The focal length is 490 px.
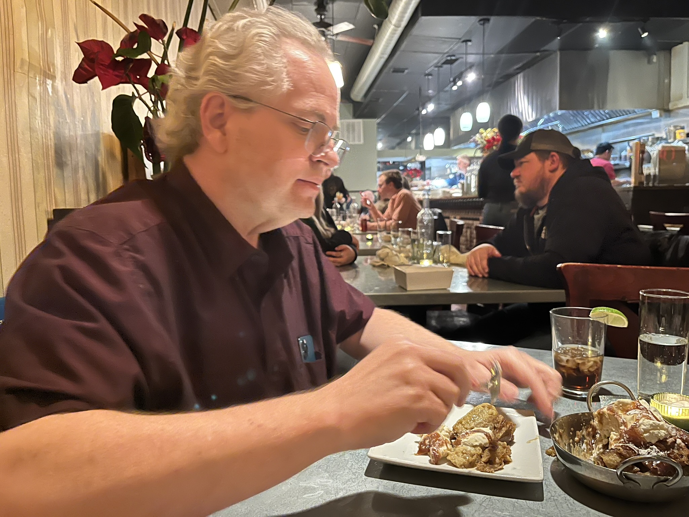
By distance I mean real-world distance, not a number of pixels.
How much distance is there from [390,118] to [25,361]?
40.8 feet

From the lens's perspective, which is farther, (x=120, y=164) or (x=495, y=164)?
(x=495, y=164)

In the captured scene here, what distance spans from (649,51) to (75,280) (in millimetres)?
8099

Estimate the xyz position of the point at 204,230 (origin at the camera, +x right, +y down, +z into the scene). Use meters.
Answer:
(-0.23, -0.05, 0.79)

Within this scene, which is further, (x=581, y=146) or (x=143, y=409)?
(x=581, y=146)

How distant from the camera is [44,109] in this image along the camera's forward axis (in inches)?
52.3

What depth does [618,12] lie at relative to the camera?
511 centimetres

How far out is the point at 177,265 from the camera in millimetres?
723

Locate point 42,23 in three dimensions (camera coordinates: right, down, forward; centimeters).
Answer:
(-81, -63, 132)

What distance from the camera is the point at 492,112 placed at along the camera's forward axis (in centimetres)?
878

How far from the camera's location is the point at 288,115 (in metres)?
0.83

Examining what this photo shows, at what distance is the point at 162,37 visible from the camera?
1456 mm

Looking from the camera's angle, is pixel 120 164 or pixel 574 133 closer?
pixel 120 164

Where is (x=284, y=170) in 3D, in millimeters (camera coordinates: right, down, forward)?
(-103, -151, 836)

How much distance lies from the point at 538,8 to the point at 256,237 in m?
5.28

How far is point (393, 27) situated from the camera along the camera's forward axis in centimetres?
522

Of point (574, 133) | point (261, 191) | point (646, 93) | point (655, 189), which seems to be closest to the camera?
point (261, 191)

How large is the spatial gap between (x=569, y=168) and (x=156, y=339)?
2206 mm

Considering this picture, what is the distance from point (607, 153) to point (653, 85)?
4.42 feet

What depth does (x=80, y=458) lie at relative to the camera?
44 centimetres

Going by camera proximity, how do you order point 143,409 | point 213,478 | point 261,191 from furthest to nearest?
point 261,191, point 143,409, point 213,478

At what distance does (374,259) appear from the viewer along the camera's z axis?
9.43 feet

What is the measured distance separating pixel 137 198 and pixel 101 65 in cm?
81
